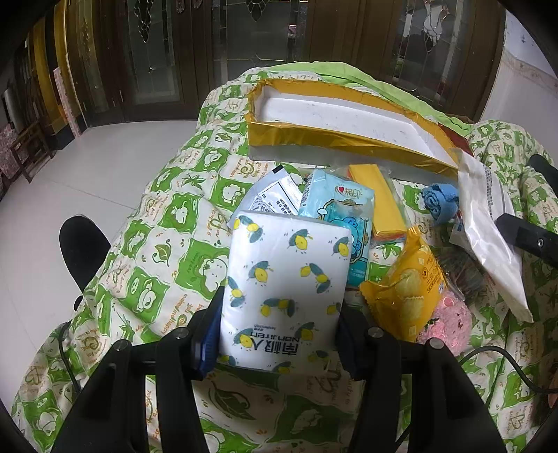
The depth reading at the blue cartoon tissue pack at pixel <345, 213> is 141 mm.
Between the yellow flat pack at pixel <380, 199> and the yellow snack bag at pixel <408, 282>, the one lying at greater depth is the yellow flat pack.
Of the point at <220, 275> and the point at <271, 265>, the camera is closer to the point at <271, 265>.
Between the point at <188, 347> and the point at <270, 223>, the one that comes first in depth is the point at <188, 347>.
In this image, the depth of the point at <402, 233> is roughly 152 mm.
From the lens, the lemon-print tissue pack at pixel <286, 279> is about 88 mm away.
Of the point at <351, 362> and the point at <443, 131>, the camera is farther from the point at <443, 131>.
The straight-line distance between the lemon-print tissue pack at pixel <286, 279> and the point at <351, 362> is 44 mm.
